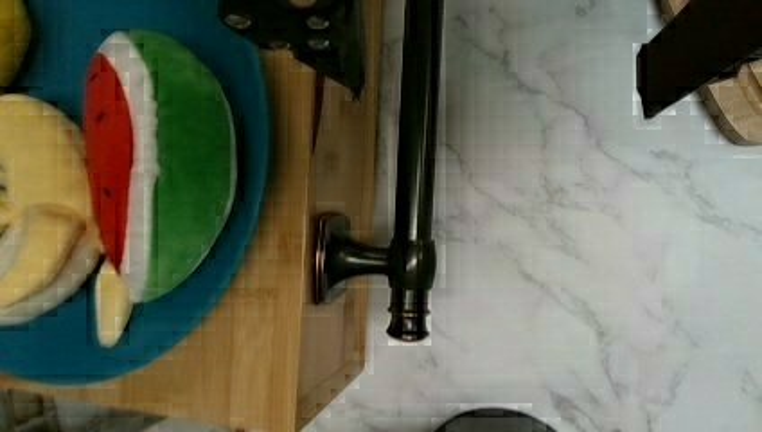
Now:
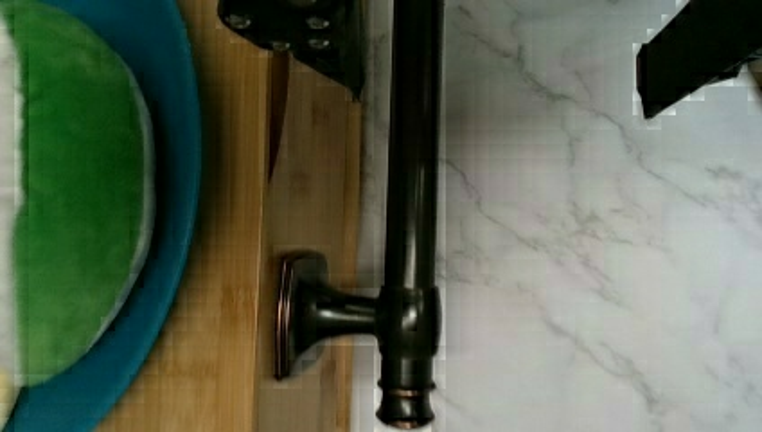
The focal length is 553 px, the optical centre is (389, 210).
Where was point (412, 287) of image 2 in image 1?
[414, 239]
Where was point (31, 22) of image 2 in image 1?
[155, 49]
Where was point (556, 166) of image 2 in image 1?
[532, 148]
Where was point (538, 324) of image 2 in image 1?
[514, 274]
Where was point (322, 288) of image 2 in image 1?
[347, 241]
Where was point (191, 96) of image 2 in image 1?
[261, 100]
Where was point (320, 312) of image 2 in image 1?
[346, 257]
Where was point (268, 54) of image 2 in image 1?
[313, 68]
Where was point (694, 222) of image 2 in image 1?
[639, 194]
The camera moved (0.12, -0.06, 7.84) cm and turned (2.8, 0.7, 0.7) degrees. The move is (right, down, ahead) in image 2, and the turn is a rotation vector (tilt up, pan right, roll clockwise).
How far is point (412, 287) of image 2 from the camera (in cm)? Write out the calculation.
Match in image 1: (414, 239)
Lens distortion: small
Without the rotation = (414, 239) rotated by (-2.8, -0.7, -0.7) degrees = (408, 266)
Shift in y = 266 - 287 = -21 px
Pixels from centre = 266 - 210 = 56 px
Depth = (focal length · move down - pixels from centre · move ahead) / shift = (553 · (-0.06) - 56 · 7.84) / (-21) = (-33.18 - 439.04) / (-21) = -472.22 / (-21) = 22.5 cm
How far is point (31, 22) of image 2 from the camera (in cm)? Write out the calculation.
Match in image 1: (155, 49)
Lens distortion: small
Without the rotation = (155, 49) rotated by (-2.8, -0.7, -0.7) degrees = (148, 80)
Shift in x = 148 - 31 = 117 px
Pixels from centre = 148 - 389 = -241 px
Depth = (focal length · move right - pixels from centre · move ahead) / shift = (553 · 0.12 - (-241) · 7.84) / 117 = (66.36 - (-1889.44)) / 117 = 1955.8 / 117 = 16.7 cm
